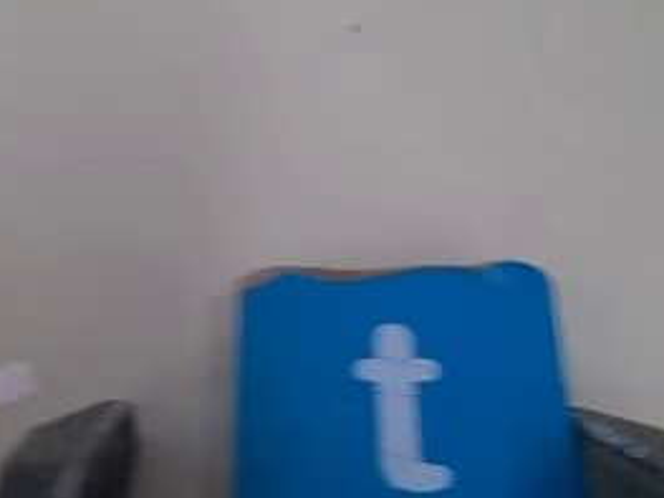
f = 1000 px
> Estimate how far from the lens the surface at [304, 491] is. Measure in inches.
3.6 in
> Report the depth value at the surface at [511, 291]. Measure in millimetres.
106 mm
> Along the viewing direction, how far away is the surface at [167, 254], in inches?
4.6 in
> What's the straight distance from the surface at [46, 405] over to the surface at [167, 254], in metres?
0.024 m
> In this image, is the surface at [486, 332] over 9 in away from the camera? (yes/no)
no
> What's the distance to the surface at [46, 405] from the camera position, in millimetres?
105 mm
